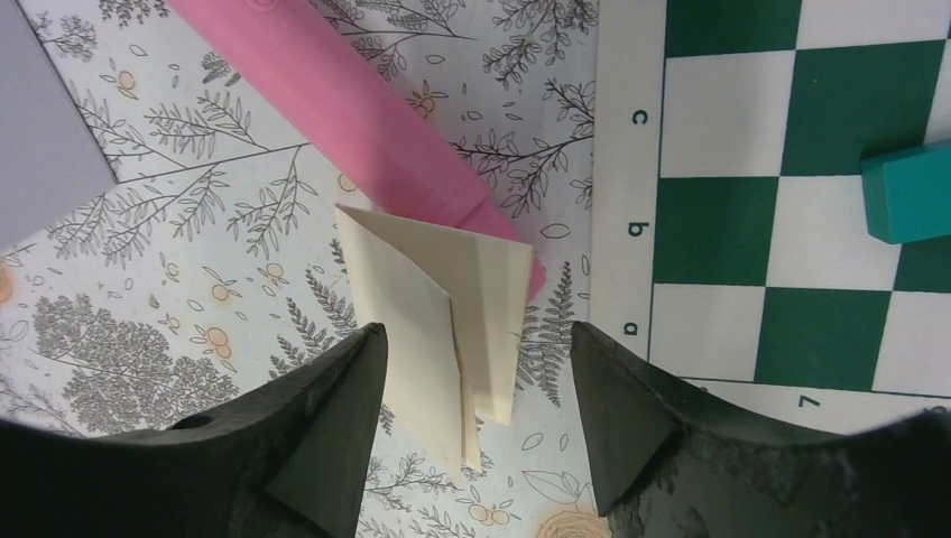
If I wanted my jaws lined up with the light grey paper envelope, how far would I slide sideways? 19.9 cm left.
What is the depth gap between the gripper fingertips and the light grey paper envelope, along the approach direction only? 10.1 cm.
